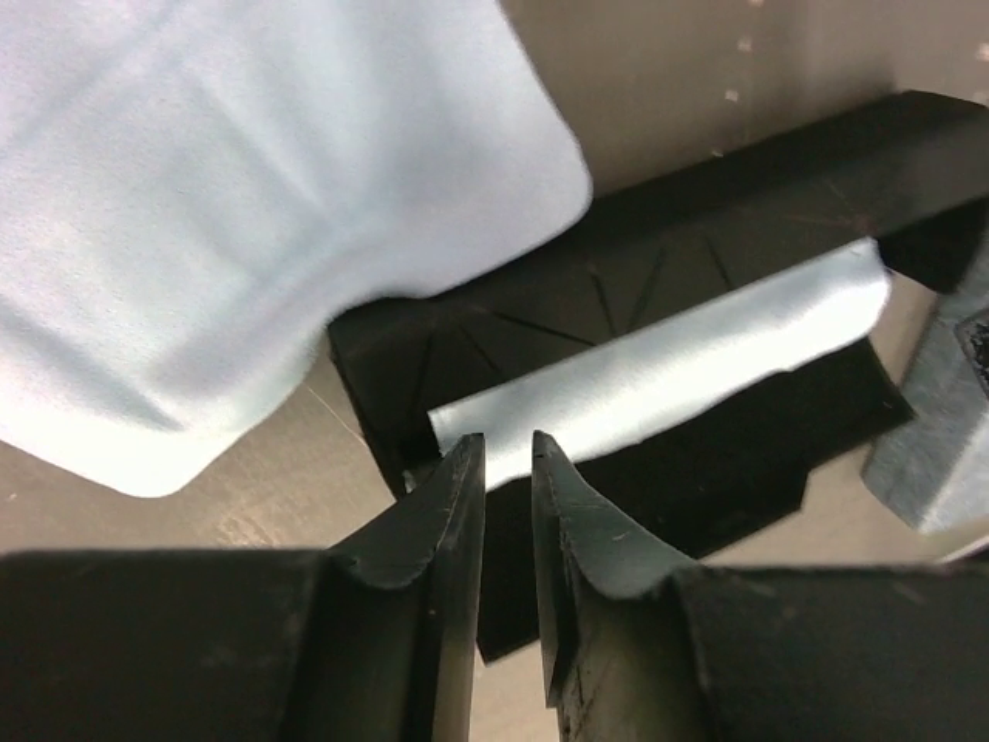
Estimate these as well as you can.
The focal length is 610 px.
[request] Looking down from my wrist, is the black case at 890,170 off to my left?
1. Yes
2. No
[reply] 2.
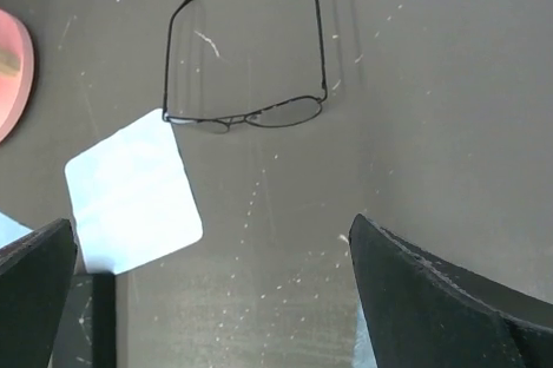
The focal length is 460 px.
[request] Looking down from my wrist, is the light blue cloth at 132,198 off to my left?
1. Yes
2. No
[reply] 1.
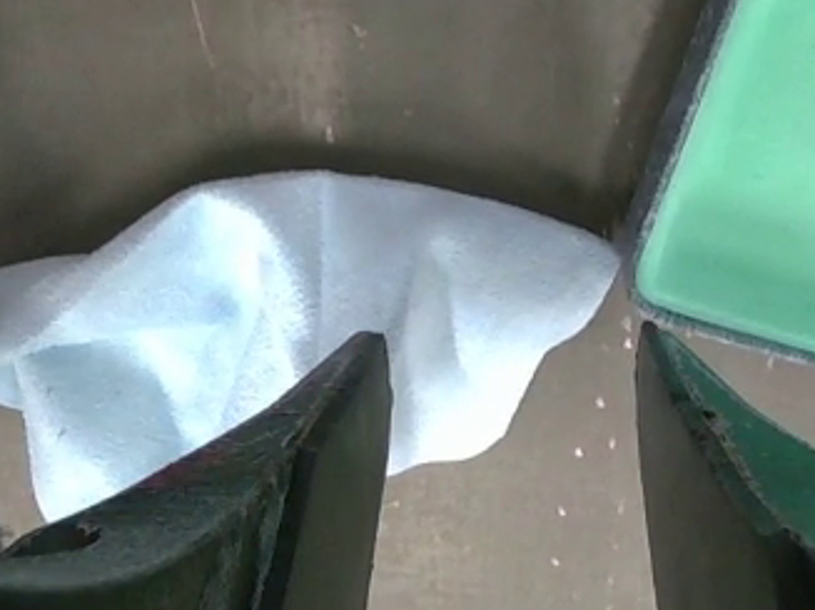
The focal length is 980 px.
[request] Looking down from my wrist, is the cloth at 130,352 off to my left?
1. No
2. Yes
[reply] 2.
